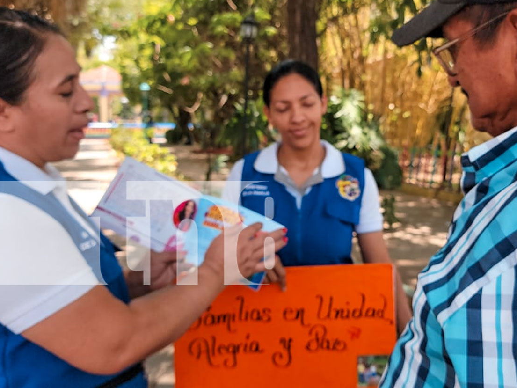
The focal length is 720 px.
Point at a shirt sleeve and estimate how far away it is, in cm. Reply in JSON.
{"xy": [369, 207], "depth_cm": 184.8}
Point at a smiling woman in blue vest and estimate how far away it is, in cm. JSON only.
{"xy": [311, 182], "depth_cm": 183.4}
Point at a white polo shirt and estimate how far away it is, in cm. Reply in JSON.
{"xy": [325, 171], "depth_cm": 184.7}
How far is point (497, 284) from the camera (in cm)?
93.3
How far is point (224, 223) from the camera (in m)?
1.46
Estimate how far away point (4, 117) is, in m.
1.26
